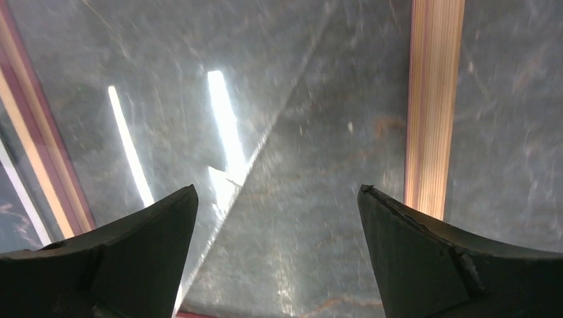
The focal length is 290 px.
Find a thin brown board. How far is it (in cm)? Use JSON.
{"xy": [437, 13], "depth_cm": 15.1}
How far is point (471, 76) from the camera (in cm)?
15.8
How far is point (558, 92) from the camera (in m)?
0.15
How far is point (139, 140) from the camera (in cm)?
23.9
